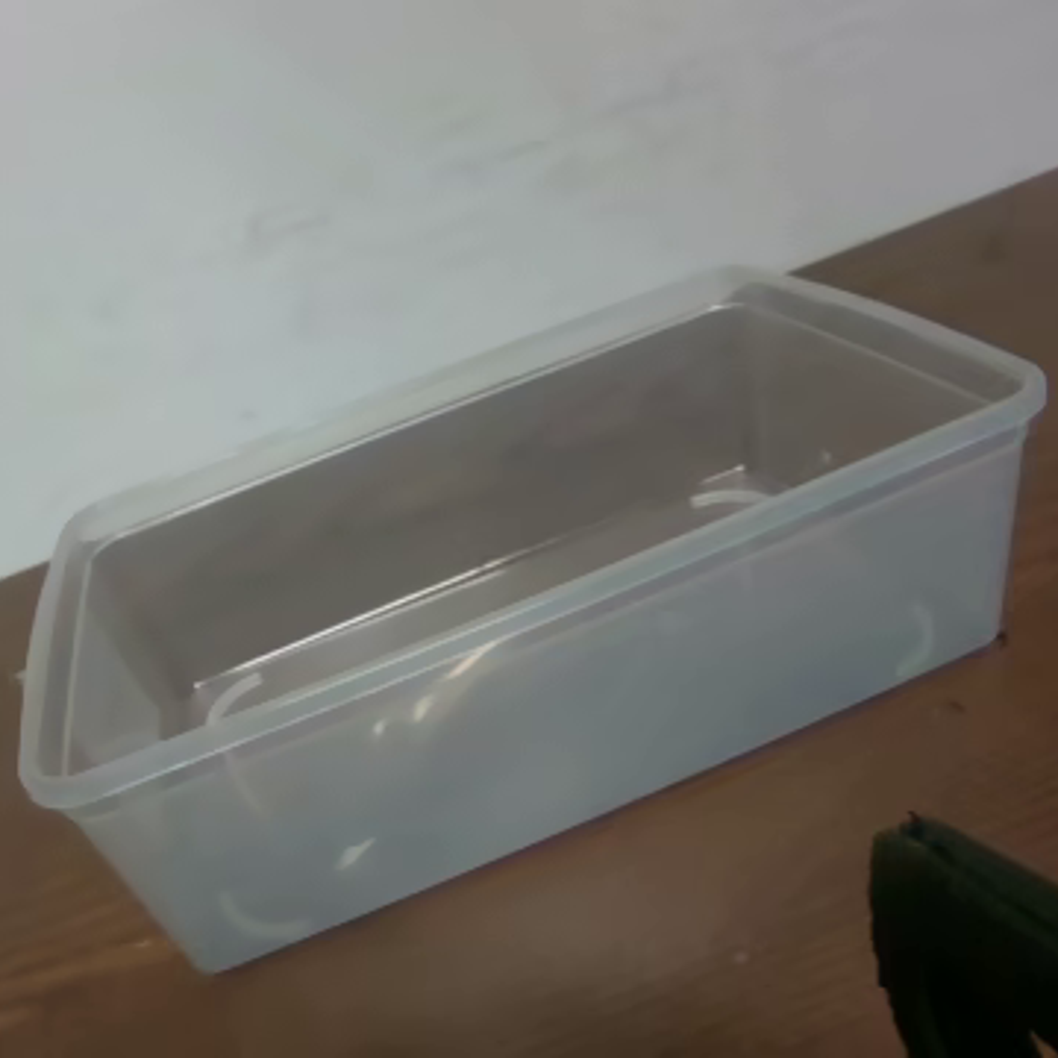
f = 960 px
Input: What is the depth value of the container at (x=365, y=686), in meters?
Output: 0.26 m
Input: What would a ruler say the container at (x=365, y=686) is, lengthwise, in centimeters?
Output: 31 cm
